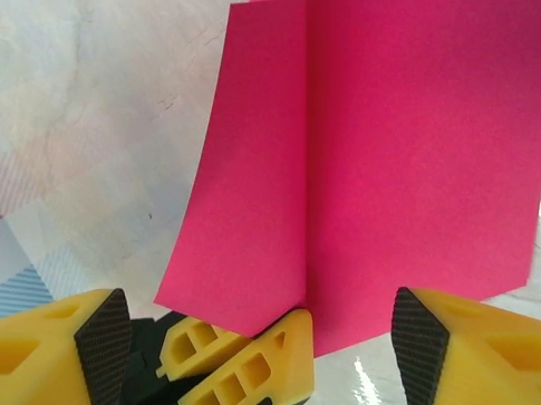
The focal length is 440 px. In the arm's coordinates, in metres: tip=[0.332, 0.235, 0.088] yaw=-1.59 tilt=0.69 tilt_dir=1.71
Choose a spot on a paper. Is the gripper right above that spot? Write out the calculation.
Paper: at (374, 163)
Spot straight below the gripper: (405, 157)
Error right in the image ~ -0.010 m
Error up in the image ~ -0.005 m
Image right, in the arm's axes = (cos(yaw), sin(yaw)) = (cos(-1.59), sin(-1.59)) = (-0.019, -1.000)
Image up, in the arm's axes = (-sin(yaw), cos(yaw)) = (1.000, -0.019)
Move = error right * image right + error up * image up = -0.010 * (-0.019, -1.000) + (-0.005) * (1.000, -0.019) = (-0.005, 0.010) m
Goal = tip + move = (0.332, 0.235) + (-0.005, 0.010) = (0.327, 0.245) m
Length of the move = sqrt((-0.005)**2 + 0.010**2) = 0.011 m
Lined up (within 0.02 m)? 0.011 < 0.02, so yes
